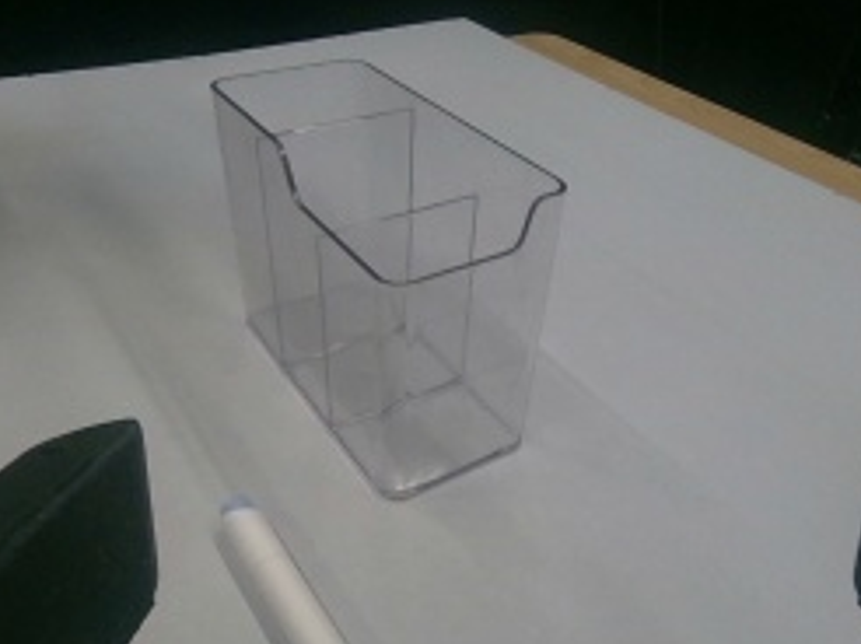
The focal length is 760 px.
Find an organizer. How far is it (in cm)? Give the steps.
Pixel: (320, 145)
Edges: (379, 72), (440, 481)
Size in pixels = √((440 − 379)² + (481 − 72)²) = 414 px
Real size ≈ 15.3 cm
Distance = focal length × real size / size in pixels = 760 × 15.3 / 414 = 28.1 cm
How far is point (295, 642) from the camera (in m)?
0.209
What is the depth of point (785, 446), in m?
0.289
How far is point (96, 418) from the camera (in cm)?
28.3
